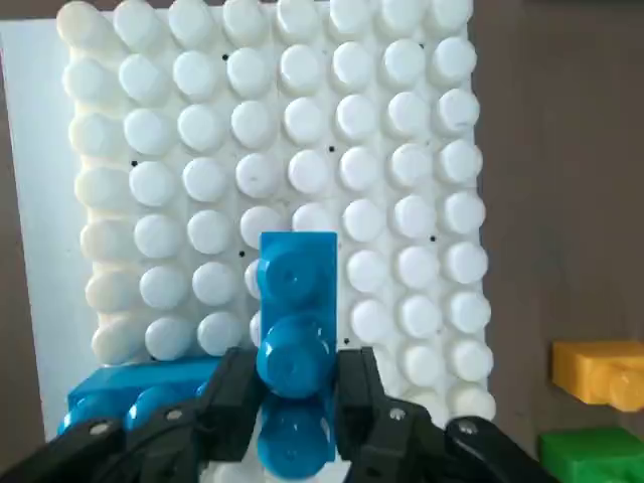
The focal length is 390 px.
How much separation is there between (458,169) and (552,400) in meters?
0.193

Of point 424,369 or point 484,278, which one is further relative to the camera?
point 484,278

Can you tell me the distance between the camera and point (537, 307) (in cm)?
28.6

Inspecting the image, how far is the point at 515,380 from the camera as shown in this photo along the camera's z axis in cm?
28.7

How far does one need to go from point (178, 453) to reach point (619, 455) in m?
0.304

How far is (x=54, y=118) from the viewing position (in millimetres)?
246

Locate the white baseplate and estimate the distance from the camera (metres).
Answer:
[303, 130], 0.235 metres

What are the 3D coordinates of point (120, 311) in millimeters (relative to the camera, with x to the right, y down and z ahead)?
(-124, 40, 233)

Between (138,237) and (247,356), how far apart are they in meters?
0.134

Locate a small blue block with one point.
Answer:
[296,341]

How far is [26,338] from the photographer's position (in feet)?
0.842

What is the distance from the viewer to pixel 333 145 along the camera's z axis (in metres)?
0.240

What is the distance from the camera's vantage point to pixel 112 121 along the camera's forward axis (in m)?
0.230

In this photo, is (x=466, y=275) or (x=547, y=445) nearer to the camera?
(x=466, y=275)

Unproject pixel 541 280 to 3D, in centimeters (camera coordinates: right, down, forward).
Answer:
(16.0, 2.5, 28.5)

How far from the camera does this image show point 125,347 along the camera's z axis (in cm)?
23.3

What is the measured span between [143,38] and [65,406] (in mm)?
238

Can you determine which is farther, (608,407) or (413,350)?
(608,407)

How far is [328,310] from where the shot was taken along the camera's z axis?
0.136 meters
